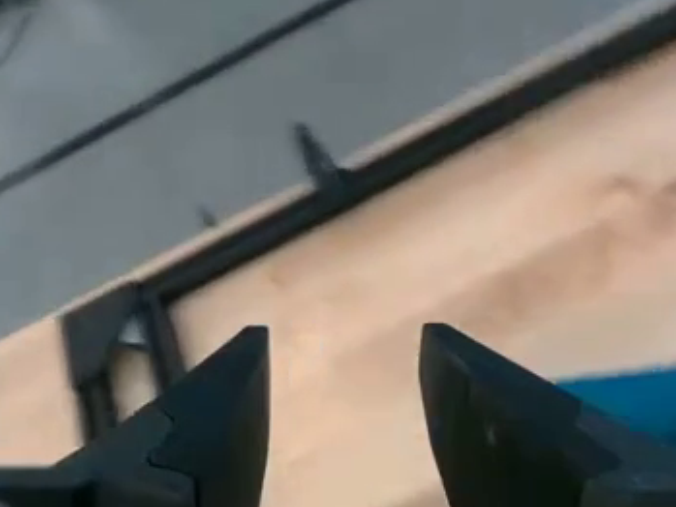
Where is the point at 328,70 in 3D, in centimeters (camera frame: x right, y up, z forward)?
(-3.1, 53.2, 181.9)

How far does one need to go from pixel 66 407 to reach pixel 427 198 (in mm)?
285

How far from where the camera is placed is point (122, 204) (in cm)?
177.0

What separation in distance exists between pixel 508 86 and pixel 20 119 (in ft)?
6.978

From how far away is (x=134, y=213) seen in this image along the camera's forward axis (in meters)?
1.739

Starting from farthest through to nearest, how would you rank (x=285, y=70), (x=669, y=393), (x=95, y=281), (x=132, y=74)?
(x=132, y=74)
(x=285, y=70)
(x=95, y=281)
(x=669, y=393)

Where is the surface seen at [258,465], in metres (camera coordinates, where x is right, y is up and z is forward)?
(-0.011, -0.030, 0.088)

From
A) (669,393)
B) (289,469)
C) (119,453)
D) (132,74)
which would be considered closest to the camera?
(119,453)

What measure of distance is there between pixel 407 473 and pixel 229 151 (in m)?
1.512

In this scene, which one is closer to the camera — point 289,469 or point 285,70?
point 289,469

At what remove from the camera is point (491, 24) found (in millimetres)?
1732

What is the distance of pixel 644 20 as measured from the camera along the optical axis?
0.449 meters

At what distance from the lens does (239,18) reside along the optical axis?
2071mm

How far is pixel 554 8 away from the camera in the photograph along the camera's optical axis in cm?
169.5

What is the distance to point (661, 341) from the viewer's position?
34.9 cm

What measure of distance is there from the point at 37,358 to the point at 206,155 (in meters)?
1.390

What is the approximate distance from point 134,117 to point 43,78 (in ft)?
1.822

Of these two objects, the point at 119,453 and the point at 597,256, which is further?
the point at 597,256

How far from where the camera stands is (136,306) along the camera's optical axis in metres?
0.427

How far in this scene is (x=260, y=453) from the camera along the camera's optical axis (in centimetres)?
8.9

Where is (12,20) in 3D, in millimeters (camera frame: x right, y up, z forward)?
(-1374, 986, 2526)

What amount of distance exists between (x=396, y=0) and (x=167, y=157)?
83.1 cm
